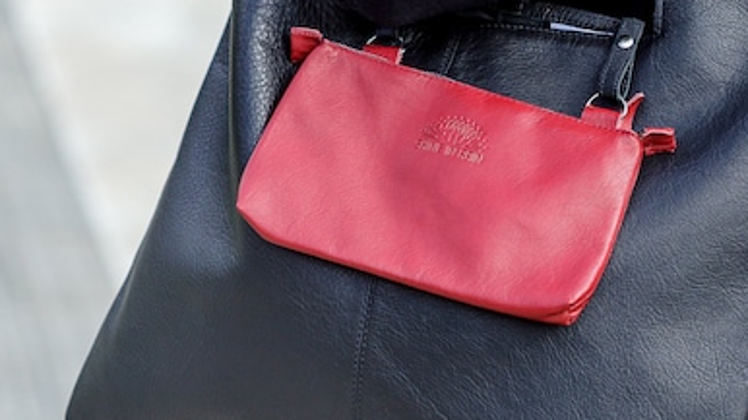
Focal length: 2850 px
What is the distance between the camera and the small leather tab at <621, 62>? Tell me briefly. The distance between the lens and the small leather tab at <621, 62> is 160.2 cm.
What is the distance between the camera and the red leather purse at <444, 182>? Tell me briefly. The distance between the lens and the red leather purse at <444, 182> is 162.7 cm.
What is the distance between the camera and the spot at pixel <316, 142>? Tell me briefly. The distance between the lens and the spot at pixel <316, 142> is 167.0 cm.
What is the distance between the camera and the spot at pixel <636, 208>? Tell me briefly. The distance between the lens and the spot at pixel <636, 208> is 159.3 cm.
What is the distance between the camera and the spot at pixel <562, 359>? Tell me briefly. The distance between the lens and the spot at pixel <562, 359> is 158.5 cm.
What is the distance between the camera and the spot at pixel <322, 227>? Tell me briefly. The distance between the lens and the spot at pixel <322, 227> is 164.6 cm.
